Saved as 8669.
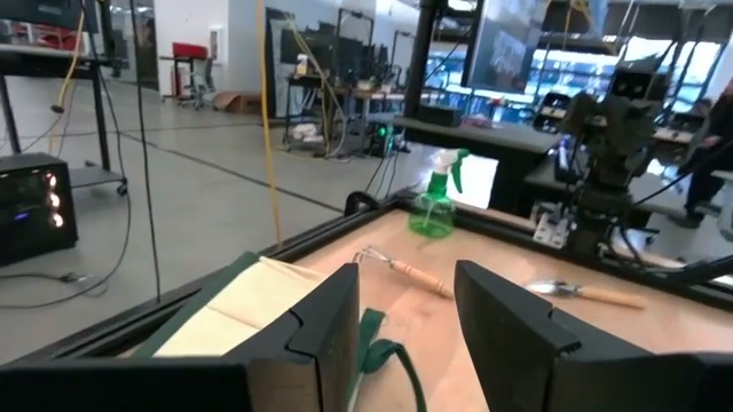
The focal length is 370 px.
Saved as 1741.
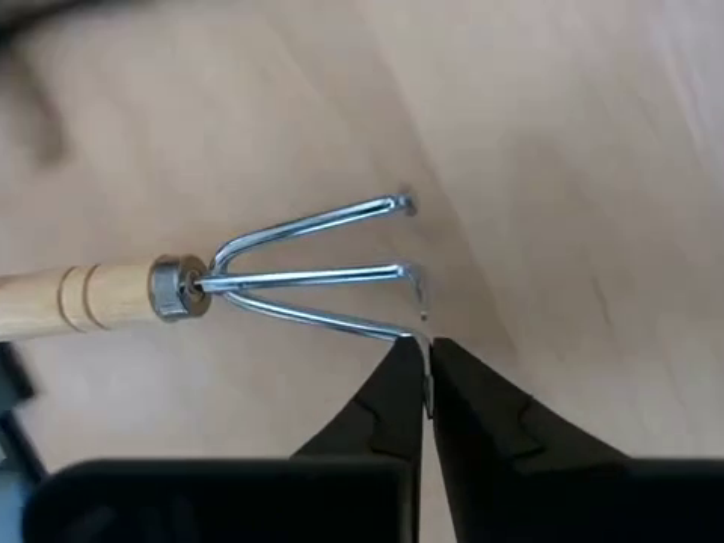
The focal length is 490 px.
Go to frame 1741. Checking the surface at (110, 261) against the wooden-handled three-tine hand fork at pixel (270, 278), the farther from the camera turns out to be the surface at (110, 261).
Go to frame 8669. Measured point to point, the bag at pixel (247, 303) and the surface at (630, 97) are fifty-one centimetres apart.
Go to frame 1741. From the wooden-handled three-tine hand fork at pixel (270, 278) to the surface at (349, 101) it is five centimetres.
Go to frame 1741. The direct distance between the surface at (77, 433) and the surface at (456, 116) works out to seventeen centimetres.
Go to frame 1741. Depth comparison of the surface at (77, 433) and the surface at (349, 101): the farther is the surface at (77, 433).
